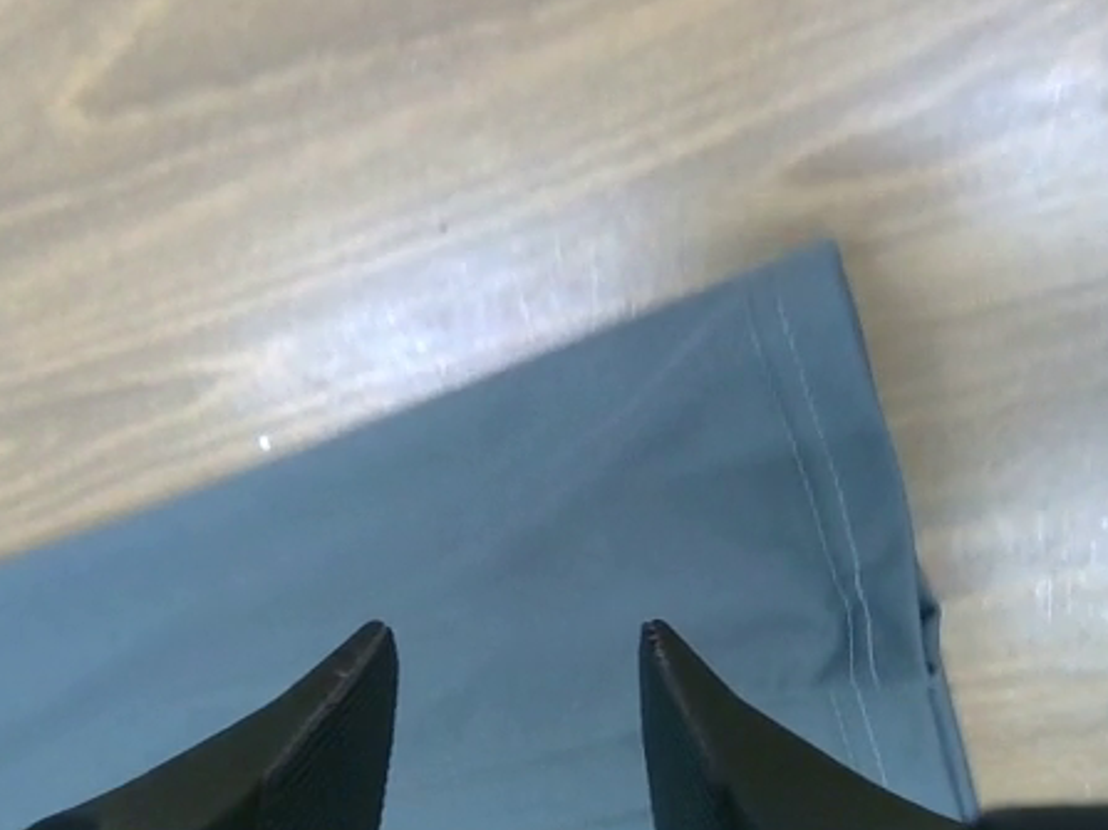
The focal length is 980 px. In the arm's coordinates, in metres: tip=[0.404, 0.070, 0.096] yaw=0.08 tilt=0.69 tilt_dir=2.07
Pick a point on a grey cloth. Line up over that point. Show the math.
Grey cloth: pixel (690, 467)
Where the gripper would land: (636, 518)
Error right in the image ≈ 0.012 m
Error up in the image ≈ 0.013 m
Image right, in the arm's axes = (cos(yaw), sin(yaw)) = (cos(0.08), sin(0.08)) = (0.997, 0.080)
Image up, in the arm's axes = (-sin(yaw), cos(yaw)) = (-0.080, 0.997)
Move = error right · image right + error up · image up = 0.012 · (0.997, 0.080) + 0.013 · (-0.080, 0.997) = (0.011, 0.014) m
Target = tip + move = (0.404, 0.070) + (0.011, 0.014) = (0.415, 0.084) m
Distance to move = √(0.011² + 0.014²) = 0.018 m
Lined up already (within 0.02 m)? 0.018 < 0.02, so yes
